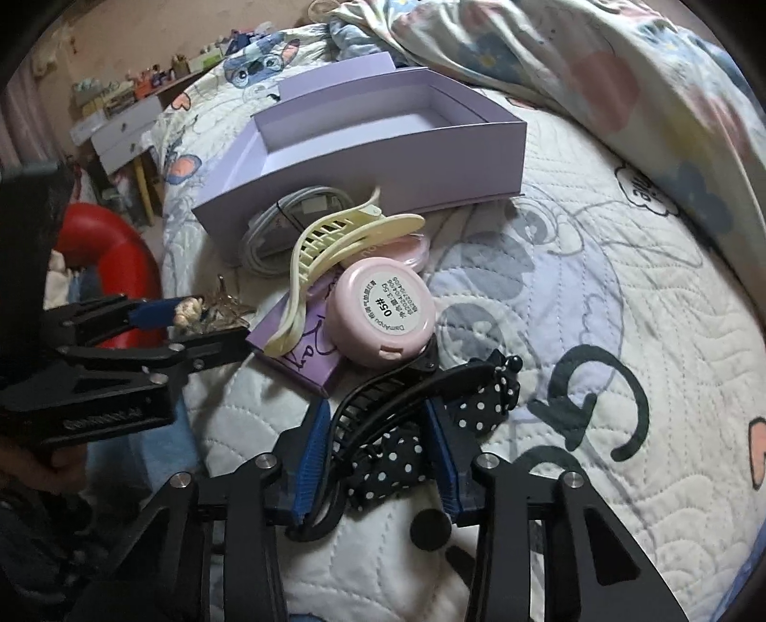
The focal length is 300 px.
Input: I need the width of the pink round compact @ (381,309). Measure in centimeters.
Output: approximately 4.6 centimeters
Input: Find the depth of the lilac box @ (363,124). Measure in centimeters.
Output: approximately 28.8 centimeters
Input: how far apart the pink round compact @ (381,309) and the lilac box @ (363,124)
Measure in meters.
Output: approximately 0.286 meters
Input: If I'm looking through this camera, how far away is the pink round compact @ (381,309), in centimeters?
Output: approximately 12.1 centimeters
